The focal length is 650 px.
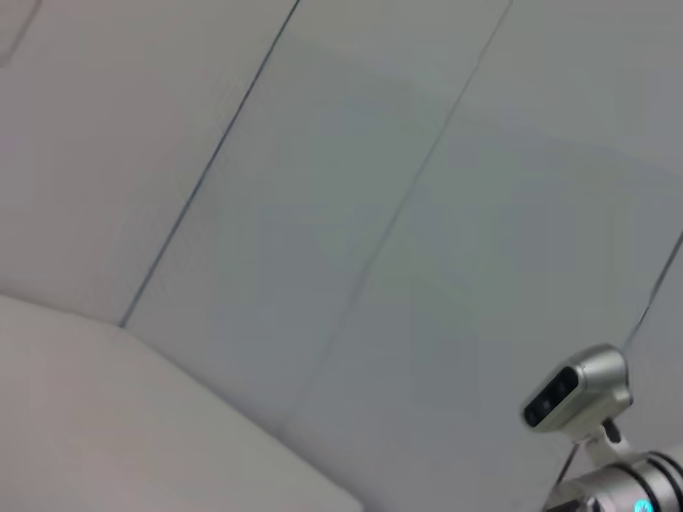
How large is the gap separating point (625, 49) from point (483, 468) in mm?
616

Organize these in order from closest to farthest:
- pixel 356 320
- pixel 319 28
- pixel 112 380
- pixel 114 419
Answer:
pixel 114 419
pixel 112 380
pixel 356 320
pixel 319 28

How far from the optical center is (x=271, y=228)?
1.107m

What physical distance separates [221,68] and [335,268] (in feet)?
1.371

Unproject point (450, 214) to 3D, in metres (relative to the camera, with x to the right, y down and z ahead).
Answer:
(0.175, -0.069, 0.978)

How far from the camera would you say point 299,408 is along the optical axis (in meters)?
1.005

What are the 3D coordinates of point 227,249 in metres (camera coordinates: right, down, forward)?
(-0.186, -0.020, 1.133)

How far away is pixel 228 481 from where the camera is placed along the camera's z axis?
73.1 cm

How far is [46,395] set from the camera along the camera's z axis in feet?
2.282

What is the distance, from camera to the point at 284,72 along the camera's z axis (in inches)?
46.09

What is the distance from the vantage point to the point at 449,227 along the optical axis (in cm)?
97.4

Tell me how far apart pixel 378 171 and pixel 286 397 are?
0.389 m

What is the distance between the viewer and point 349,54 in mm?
1123

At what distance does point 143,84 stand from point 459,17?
0.518 m

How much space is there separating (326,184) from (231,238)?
0.196m

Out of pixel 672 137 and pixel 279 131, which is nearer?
pixel 672 137

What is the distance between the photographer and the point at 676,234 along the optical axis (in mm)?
841

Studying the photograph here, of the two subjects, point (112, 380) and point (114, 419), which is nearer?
point (114, 419)

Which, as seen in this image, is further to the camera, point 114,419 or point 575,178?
point 575,178

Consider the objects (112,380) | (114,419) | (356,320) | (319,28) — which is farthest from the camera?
(319,28)

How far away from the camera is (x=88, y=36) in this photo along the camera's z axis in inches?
37.74

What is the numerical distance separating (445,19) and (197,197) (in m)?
0.524

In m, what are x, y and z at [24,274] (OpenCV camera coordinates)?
(-0.475, 0.022, 1.005)
